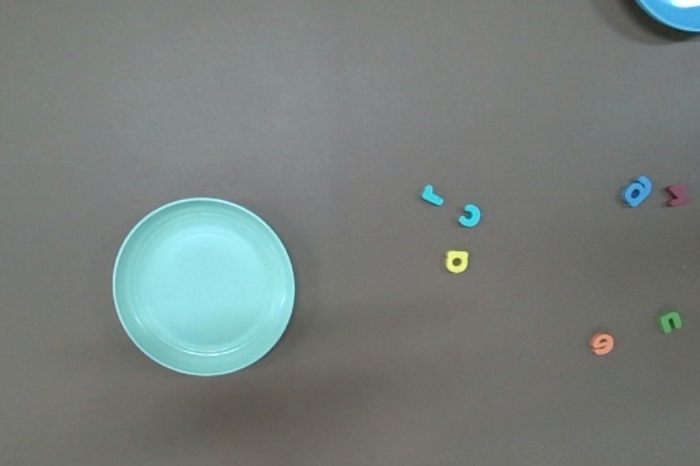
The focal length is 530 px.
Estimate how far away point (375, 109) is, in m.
0.576
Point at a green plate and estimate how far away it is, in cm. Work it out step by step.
Position in the image: (203, 269)
Opposite edges: (140, 222), (268, 351)
Size in pixels = √((268 − 140)² + (351 − 222)²) = 182 px
True size ≈ 19.9 cm
Distance from the camera = focal length × true size ÷ size in pixels = 530 × 19.9 ÷ 182 = 58.0 cm
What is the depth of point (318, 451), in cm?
65.0
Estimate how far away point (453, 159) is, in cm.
59.1
